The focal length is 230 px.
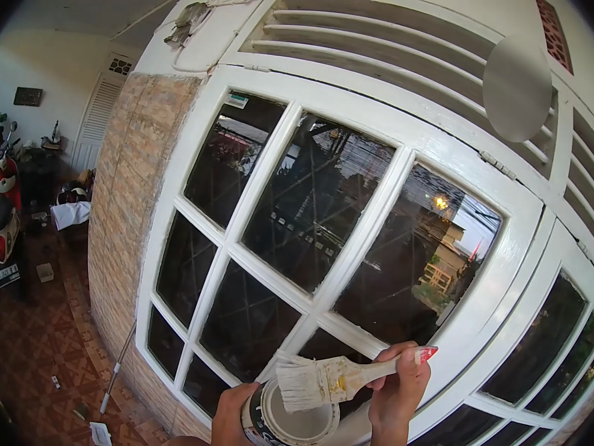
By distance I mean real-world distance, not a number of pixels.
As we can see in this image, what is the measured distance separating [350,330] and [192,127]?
2.167 ft

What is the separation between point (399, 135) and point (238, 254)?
1.356 feet

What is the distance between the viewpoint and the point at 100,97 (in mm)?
1948

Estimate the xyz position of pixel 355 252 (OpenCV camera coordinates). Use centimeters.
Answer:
(10.3, 5.2, 39.5)

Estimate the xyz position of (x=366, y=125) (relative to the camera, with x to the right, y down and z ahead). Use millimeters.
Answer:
(130, -183, 386)

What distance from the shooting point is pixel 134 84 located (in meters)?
0.754

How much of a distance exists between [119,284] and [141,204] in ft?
1.643

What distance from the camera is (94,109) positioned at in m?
2.043

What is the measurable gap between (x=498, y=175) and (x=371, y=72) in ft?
1.200

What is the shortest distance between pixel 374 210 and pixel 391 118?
0.180m

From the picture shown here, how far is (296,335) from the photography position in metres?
0.432

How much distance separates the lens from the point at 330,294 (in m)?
0.413

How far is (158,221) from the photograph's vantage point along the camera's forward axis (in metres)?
0.639

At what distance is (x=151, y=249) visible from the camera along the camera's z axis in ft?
2.184

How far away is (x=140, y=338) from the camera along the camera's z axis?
2.395 feet

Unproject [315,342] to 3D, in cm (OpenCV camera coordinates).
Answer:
(9.8, 61.9, 107.2)

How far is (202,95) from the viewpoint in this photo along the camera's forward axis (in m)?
0.570
